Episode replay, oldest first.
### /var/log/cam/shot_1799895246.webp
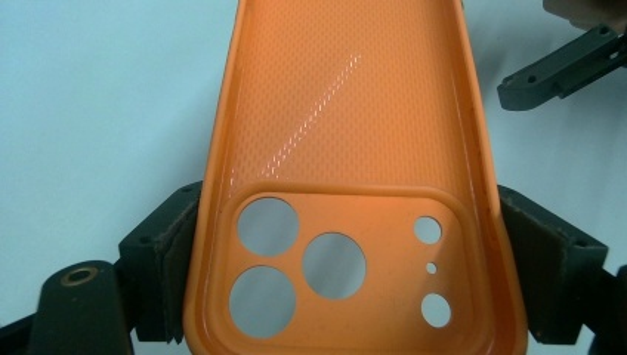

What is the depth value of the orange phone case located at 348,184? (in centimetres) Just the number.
9

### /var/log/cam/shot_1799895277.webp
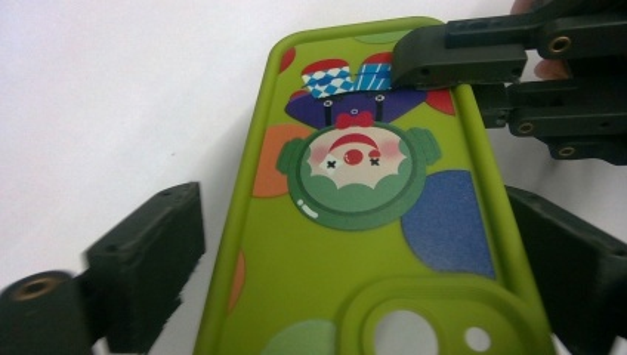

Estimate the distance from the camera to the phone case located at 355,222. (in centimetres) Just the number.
8

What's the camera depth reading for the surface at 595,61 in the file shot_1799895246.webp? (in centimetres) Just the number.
13

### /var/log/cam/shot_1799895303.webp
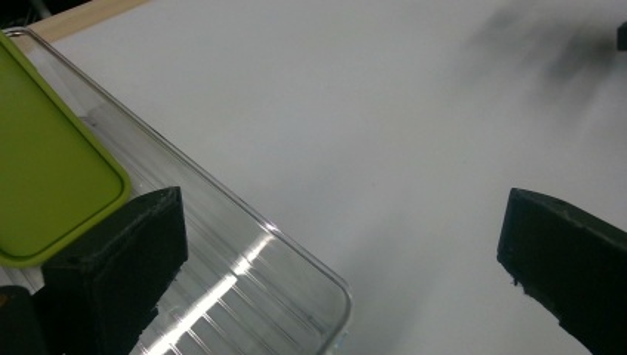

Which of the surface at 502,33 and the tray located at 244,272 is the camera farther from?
surface at 502,33

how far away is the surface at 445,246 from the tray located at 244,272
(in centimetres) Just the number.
12

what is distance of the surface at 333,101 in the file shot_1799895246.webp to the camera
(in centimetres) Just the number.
10

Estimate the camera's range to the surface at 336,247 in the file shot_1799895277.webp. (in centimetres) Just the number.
8

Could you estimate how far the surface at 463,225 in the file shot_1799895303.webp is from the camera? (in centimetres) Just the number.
21

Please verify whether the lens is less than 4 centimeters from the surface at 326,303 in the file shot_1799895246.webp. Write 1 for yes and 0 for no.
0

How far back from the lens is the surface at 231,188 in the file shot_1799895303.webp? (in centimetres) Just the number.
22

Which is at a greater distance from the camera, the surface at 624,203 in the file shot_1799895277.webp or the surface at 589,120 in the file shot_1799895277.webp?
surface at 624,203 in the file shot_1799895277.webp

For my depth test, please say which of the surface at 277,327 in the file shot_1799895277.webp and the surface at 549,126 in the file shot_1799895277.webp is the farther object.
surface at 549,126 in the file shot_1799895277.webp

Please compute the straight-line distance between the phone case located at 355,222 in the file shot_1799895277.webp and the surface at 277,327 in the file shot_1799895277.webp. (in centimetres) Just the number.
3

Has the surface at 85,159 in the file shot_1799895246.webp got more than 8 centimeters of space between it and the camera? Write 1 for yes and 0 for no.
1

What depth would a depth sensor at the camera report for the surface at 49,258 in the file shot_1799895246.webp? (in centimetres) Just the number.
17

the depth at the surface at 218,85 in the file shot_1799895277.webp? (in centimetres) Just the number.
21

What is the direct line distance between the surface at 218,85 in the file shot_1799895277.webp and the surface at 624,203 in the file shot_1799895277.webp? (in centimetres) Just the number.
25

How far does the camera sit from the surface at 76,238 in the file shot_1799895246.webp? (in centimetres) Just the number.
18

